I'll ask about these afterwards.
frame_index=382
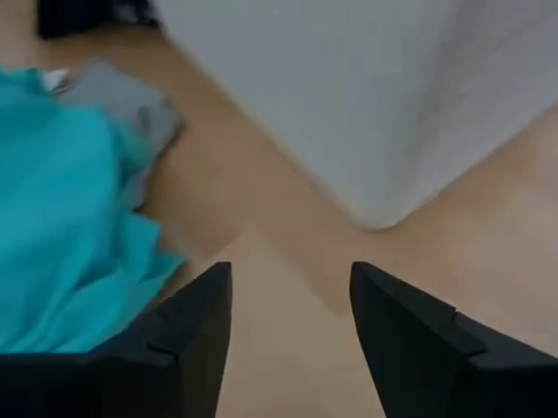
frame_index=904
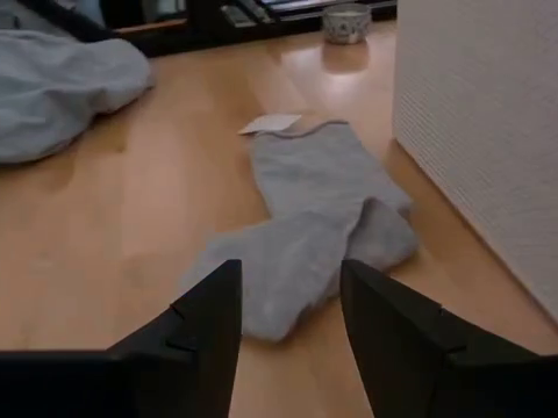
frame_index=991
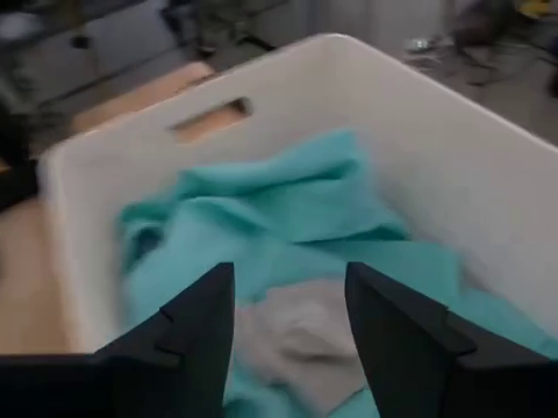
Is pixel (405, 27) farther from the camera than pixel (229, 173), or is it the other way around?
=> pixel (405, 27)
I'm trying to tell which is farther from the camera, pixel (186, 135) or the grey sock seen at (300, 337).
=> pixel (186, 135)
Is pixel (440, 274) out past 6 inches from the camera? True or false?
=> true
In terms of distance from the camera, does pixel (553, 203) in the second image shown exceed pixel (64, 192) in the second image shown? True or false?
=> false
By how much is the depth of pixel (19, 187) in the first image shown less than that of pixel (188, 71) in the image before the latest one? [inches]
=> 8.3 inches
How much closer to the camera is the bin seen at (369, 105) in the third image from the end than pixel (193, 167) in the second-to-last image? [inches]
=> 4.2 inches
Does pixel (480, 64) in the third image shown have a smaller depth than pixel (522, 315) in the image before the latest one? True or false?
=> false
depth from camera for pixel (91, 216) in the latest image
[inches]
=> 12.6 inches
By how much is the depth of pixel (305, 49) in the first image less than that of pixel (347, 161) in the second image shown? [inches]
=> 2.9 inches
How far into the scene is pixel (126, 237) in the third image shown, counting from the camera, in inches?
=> 14.0 inches
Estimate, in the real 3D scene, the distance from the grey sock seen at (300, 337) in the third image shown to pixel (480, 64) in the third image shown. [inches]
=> 88.6 inches
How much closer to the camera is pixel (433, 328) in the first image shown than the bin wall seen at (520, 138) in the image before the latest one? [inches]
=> 4.4 inches
